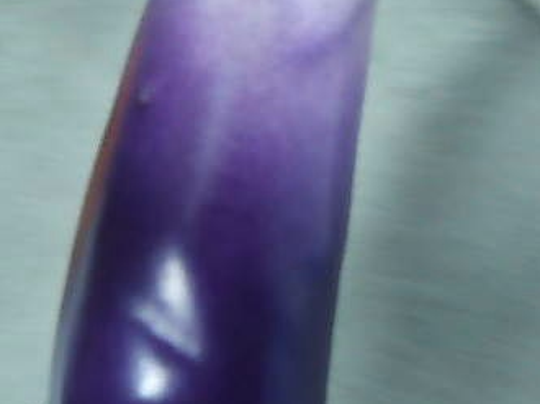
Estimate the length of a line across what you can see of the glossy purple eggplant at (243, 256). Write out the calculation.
True span ≈ 3.2 cm
Opposite edges: (77, 233), (339, 270)
Span in pixels = sqrt((339 - 77)^2 + (270 - 233)^2) = 265 px
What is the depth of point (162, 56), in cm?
8.6
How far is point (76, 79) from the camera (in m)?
0.318
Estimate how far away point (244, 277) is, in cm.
8.0
